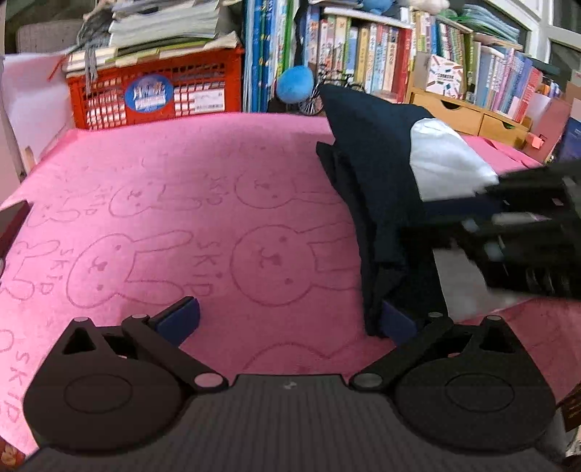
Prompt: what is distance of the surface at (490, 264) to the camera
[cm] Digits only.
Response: 8.7

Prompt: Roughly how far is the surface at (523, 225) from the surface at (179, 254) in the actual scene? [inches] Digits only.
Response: 7.8

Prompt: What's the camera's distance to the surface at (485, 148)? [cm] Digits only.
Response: 49.1

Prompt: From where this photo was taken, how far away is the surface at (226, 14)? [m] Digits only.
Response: 0.331

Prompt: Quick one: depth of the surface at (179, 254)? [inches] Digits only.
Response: 7.1

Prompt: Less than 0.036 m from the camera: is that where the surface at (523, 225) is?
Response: No.

